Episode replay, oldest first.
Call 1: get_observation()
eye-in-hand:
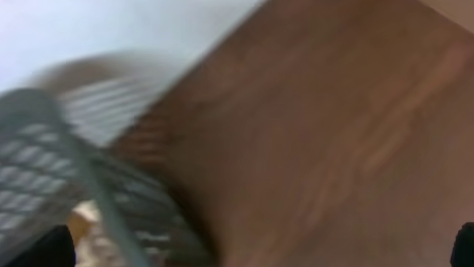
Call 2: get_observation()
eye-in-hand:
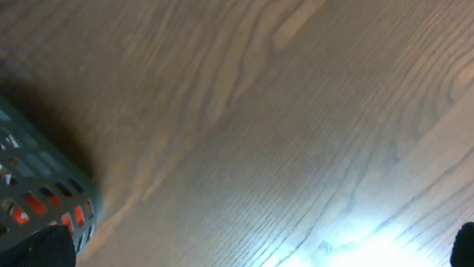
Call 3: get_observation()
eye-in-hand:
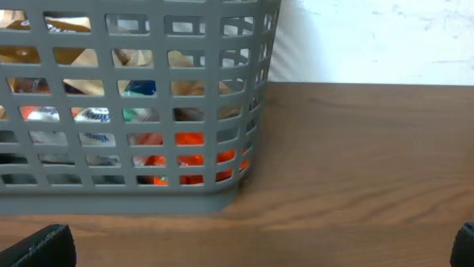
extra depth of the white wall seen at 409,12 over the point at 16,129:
0.296 metres.
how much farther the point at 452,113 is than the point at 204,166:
0.243 metres.
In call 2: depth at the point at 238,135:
0.384 metres.
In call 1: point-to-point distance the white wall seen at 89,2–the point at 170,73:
0.201 metres.
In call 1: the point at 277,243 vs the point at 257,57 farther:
The point at 257,57.
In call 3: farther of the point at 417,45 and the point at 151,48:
The point at 417,45.
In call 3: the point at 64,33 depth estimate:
0.226 metres.
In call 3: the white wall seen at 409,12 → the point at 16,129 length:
0.588 metres.
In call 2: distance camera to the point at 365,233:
0.383 metres.
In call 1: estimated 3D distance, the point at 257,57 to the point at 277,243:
0.309 metres.
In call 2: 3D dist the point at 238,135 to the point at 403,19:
0.216 metres.
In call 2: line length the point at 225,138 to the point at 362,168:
0.155 metres.
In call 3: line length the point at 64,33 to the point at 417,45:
0.584 metres.
